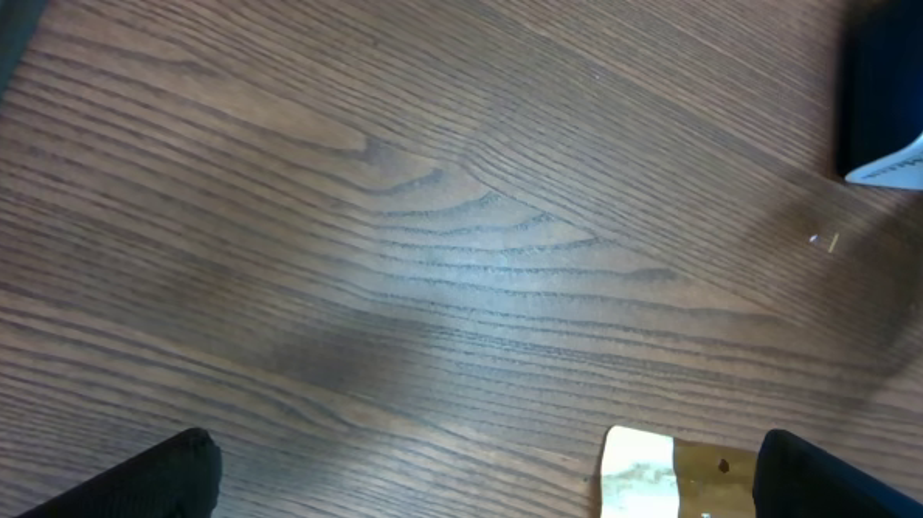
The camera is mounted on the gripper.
wrist cam: the packet at pixel (677,512) above or below the jaws' center line, how far
In inches, please. Reply in plain English. Approximately 6.3 inches down.
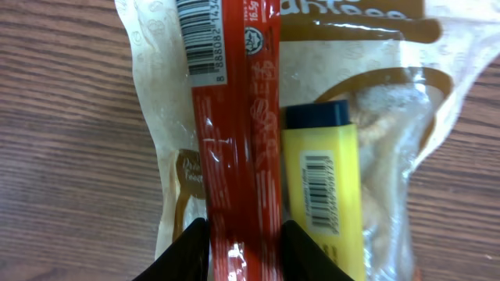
wrist cam: the packet at pixel (383,54) above or below the jaws' center line, how far
In inches, please. Reply in plain English. Approximately 2.4 inches up.
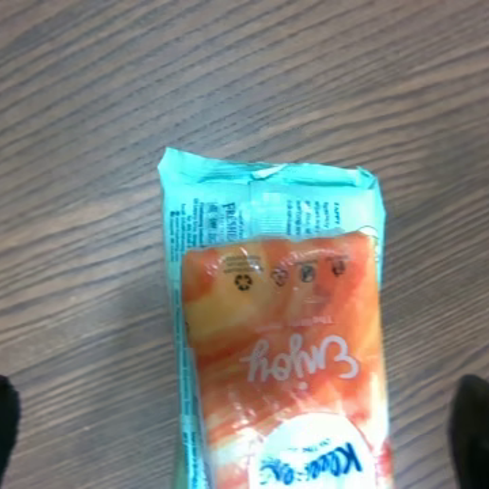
wrist cam: the snack packet at pixel (235,203) above or below the jaws' center line, how far
In inches, please. Reply in plain English. Approximately 0.8 inches up.
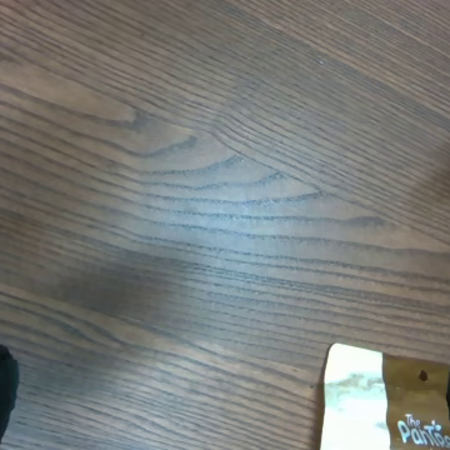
wrist cam: the packet at pixel (385,413) above or below the jaws' center line, how far
In inches, please. Reply in plain English. Approximately 6.3 inches down.
